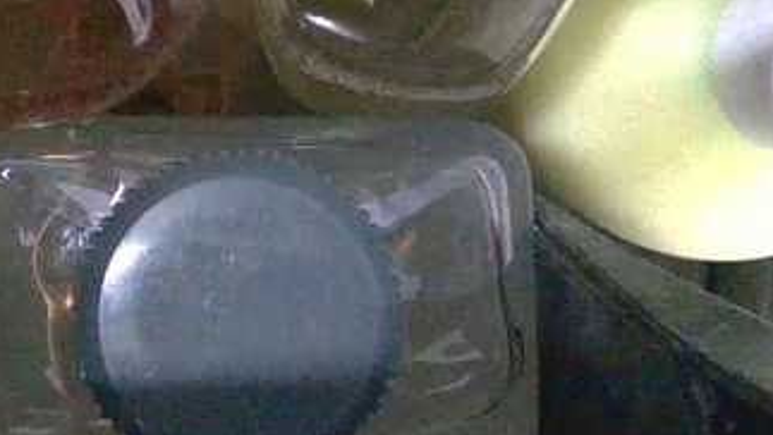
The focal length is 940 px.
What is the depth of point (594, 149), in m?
0.159
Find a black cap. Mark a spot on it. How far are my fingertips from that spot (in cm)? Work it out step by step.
Where the fingertips would meet: at (263, 198), depth ≈ 14.9 cm
Black cap: at (240, 299), depth ≈ 7.8 cm
Forward = object depth - fingertip depth = 7.8 - 14.9 = -7.1 cm
Right of the fingertips ≈ -0.2 cm
Down from the fingertips ≈ 0.0 cm
Total distance = √(forward² + right² + down²) = √((-7.1)² + (-0.2)² + 0.0²) = 7.1 cm
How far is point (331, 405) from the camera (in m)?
0.077
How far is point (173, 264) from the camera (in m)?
0.079
